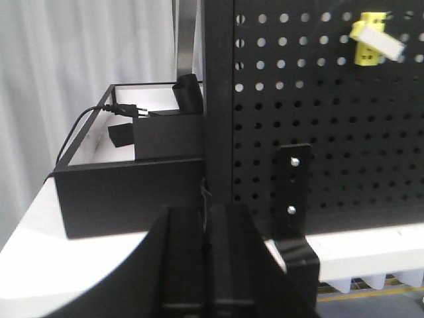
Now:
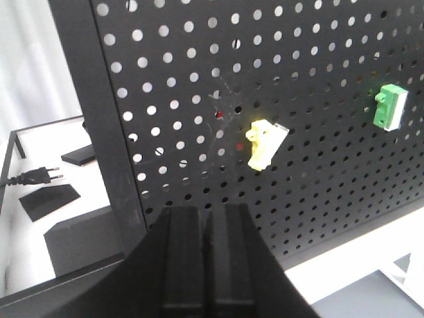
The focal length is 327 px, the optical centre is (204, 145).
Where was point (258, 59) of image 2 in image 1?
out of view
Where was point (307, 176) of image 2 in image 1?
[414, 104]
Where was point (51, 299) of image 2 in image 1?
[126, 179]
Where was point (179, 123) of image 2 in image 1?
out of view
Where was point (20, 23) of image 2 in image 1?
[134, 8]
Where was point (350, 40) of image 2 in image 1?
out of view
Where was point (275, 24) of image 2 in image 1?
out of view
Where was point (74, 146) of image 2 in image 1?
[160, 108]
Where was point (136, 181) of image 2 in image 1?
[234, 50]
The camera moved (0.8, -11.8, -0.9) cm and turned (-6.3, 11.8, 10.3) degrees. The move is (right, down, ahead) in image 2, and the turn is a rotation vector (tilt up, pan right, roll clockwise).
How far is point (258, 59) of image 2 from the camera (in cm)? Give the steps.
In image 1: out of view, so can't triangulate
Depth ≈ 22.9 cm
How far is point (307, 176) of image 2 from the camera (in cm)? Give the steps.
In image 1: (414, 104)
Lens distortion: small
Without the rotation = (414, 104) rotated by (6.3, -11.8, -10.3) degrees = (320, 44)
Parallax in y = 44 - 176 = -132 px
Pixels from centre = 44 - 145 = -101 px
Depth = (focal length × move down - pixels from centre × move ahead) / parallax = (327 × (-11.8) - (-101) × (-0.9)) / (-132) = (-3858.6 - 90.9) / (-132) = -3949.5 / (-132) = 29.9 cm
